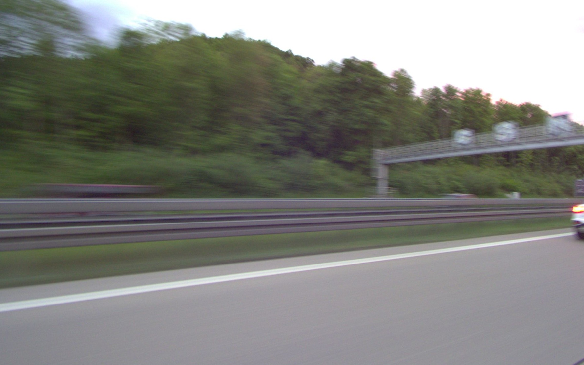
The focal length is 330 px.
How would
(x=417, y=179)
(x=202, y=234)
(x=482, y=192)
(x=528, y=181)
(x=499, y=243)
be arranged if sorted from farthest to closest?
(x=528, y=181) → (x=482, y=192) → (x=417, y=179) → (x=499, y=243) → (x=202, y=234)

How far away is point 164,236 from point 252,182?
29.0m

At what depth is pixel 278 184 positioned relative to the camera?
35705 millimetres

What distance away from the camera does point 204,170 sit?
33.1 m

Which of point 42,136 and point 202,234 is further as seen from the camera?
point 42,136

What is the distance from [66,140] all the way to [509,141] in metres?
40.3

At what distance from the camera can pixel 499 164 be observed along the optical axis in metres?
76.6

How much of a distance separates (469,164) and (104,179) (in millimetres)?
73374

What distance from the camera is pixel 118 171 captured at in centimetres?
2821

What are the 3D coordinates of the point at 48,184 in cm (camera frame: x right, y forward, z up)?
(-1924, 2596, -13)

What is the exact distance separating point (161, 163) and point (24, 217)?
22407 millimetres

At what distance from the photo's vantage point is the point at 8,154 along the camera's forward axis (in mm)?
29747

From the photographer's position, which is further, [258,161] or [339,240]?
[258,161]

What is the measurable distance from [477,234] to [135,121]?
38.7 m

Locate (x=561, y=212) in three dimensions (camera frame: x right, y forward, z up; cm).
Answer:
(689, 824, -74)

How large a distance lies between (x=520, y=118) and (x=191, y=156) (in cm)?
7964

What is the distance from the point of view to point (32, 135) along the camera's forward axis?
3305cm

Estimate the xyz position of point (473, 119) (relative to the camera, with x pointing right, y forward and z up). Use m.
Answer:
(40.80, 72.98, 13.65)

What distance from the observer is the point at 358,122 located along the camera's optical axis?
45.1 m

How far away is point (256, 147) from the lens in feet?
131

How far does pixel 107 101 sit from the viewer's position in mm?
35503

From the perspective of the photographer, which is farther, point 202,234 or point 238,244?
point 238,244

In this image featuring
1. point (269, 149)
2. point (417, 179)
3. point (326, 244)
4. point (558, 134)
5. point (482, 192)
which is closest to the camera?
point (326, 244)
